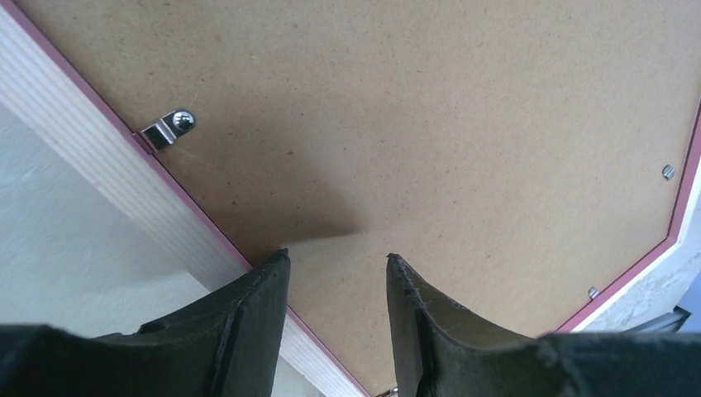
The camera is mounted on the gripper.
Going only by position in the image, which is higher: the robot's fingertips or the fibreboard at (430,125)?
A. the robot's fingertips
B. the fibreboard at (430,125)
B.

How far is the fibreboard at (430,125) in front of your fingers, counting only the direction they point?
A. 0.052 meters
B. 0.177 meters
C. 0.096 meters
A.

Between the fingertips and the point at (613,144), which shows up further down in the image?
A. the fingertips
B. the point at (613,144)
A.

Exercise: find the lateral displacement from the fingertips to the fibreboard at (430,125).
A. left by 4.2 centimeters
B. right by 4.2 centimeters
B.

